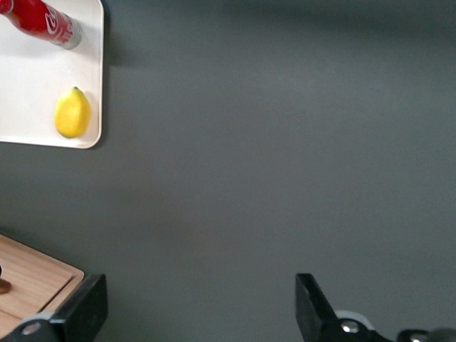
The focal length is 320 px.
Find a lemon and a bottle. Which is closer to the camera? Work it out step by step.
Lemon: pixel (72, 111), depth ≈ 53.8 cm
Bottle: pixel (29, 14), depth ≈ 41.7 cm
Comparison: 41.7 < 53.8
Closer: bottle
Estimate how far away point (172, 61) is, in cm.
56.1
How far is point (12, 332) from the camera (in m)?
0.096
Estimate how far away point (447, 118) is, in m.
0.581
